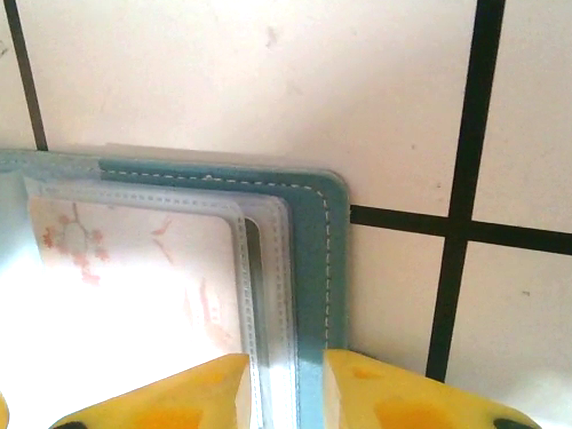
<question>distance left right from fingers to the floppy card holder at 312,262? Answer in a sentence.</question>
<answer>It comes to 0.5 centimetres to the right.</answer>
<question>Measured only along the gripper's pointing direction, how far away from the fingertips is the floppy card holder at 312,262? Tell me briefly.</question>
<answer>0.9 centimetres along the approach axis.</answer>
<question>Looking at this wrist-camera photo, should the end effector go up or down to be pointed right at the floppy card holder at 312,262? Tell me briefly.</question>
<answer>Up, in the camera frame.</answer>
